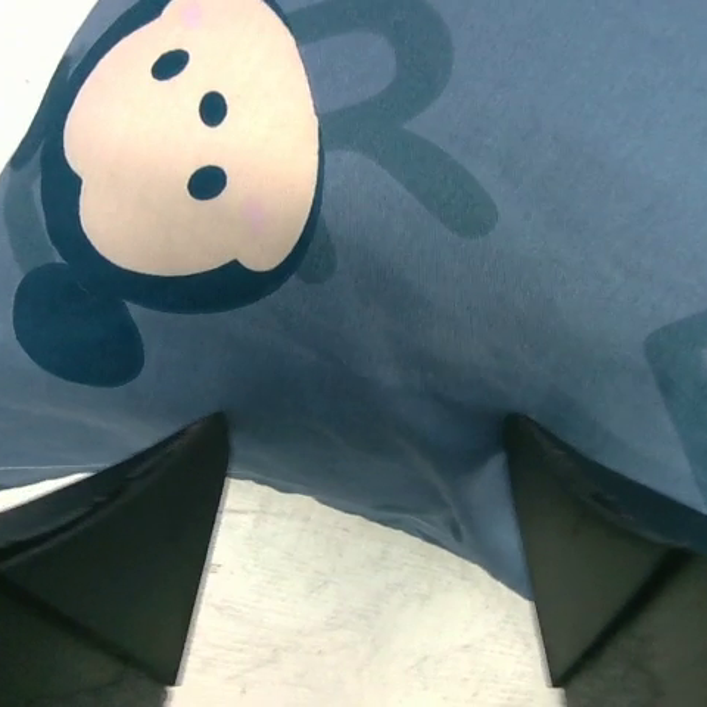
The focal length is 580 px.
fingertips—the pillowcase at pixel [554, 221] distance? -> ~6.8 cm.
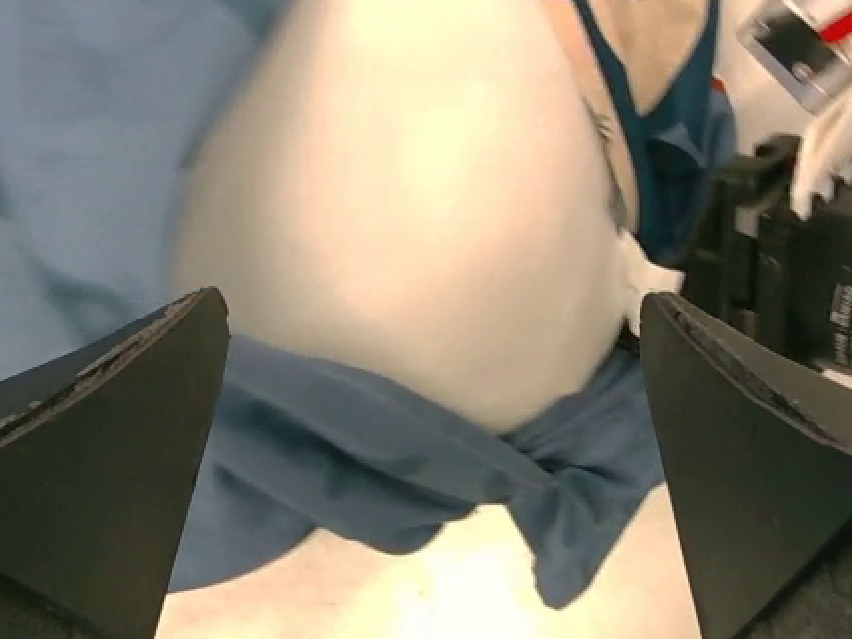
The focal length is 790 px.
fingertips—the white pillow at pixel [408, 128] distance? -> ~12.5 cm.
